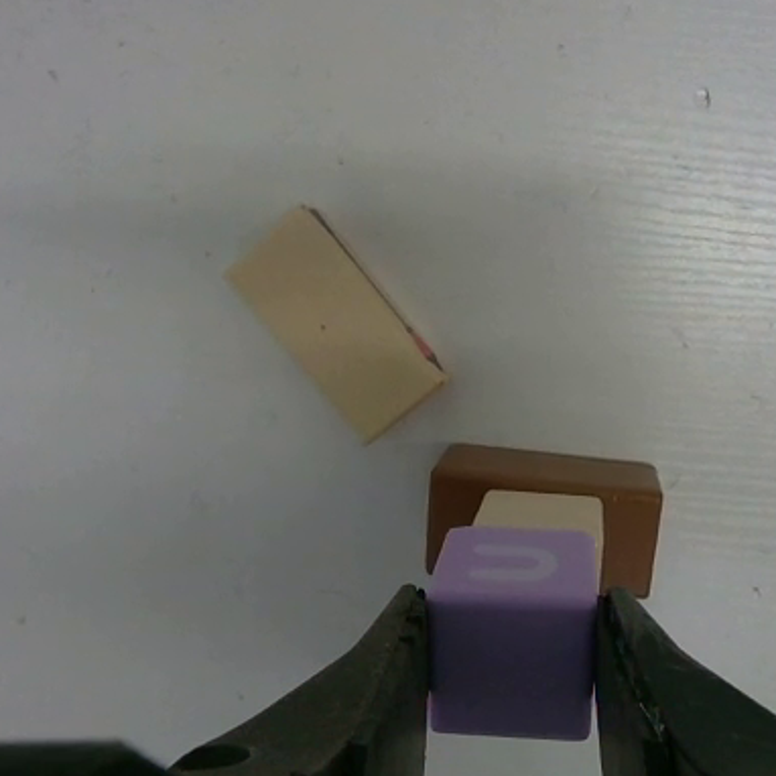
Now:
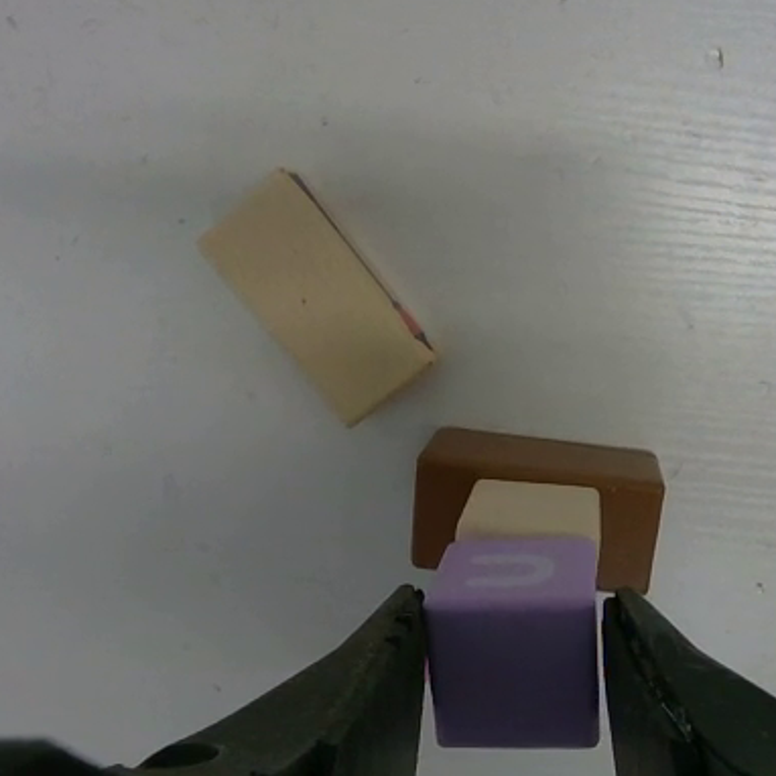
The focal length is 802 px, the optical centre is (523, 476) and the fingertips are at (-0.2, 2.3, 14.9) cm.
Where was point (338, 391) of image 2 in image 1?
[355, 411]
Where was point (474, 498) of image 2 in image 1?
[484, 507]
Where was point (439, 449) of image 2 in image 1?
[451, 464]
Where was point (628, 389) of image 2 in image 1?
[628, 405]
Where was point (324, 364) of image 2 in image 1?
[342, 386]
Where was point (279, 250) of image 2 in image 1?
[300, 280]
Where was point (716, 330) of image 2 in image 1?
[709, 348]
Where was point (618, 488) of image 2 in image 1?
[619, 497]
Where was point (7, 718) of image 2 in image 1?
[38, 724]
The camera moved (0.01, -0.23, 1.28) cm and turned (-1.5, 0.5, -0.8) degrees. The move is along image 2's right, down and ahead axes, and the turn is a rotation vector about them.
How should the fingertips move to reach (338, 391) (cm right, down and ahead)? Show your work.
Match in image 1: (355, 411)
Lens distortion: small, but the shift is too small to rely on once the turn is undone
Estimated depth ≈ 20.3 cm
Right of the camera = (x - centre x) × depth / focal length = (338 - 523) × 20.3 / 802 = -4.7 cm
Down from the camera = (y - centre y) × depth / focal length = (391 - 476) × 20.3 / 802 = -2.2 cm
Offset = (right, down, depth) - fingertips = (-4.7, -2.2, 20.3) - (-0.2, 2.3, 14.9) = (-4.5, -4.5, 5.4) cm
Is that point where the fingertips would close? no
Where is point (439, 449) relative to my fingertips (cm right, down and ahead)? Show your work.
Match in image 1: (451, 464)
Lens distortion: small
Corrected for the turn = (451, 464) rotated by (1.5, -0.5, 0.8) degrees = (444, 442)
Shift in y = 442 - 449 = -7 px, too small to triangulate
Estimated depth ≈ 19.8 cm
Right of the camera = (x - centre x) × depth / focal length = (439 - 523) × 19.8 / 802 = -2.1 cm
Down from the camera = (y - centre y) × depth / focal length = (449 - 476) × 19.8 / 802 = -0.7 cm
Offset = (right, down, depth) - fingertips = (-2.1, -0.7, 19.8) - (-0.2, 2.3, 14.9) = (-1.9, -3.0, 4.9) cm
Is that point where the fingertips would close? no
